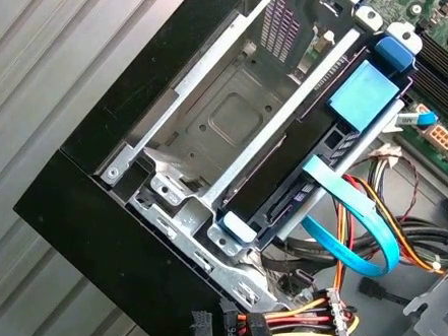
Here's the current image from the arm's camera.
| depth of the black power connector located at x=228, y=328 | 15.9 cm. |
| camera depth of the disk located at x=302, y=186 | 19.1 cm. |
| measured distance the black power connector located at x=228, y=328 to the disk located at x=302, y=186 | 7.3 cm. |
